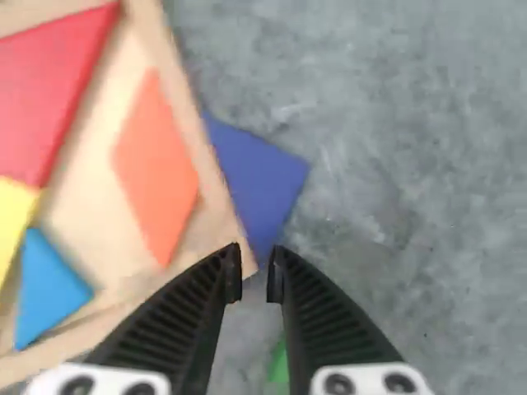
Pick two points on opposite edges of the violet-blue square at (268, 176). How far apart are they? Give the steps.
Actual span ≈ 3.4 cm
Edges: (229, 190), (305, 163)
Span in pixels = √((305 − 229)² + (190 − 163)²) = 81 px
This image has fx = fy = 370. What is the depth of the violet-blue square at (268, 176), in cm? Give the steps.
Distance = focal length × actual span / span in pixels = 370 × 3.4 / 81 = 15.5 cm
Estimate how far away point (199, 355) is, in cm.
8.7
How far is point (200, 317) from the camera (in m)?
0.095
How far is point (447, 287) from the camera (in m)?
0.190
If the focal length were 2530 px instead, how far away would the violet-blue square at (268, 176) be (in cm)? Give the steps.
Distance = focal length × actual span / span in pixels = 2530 × 3.4 / 81 = 106.2 cm
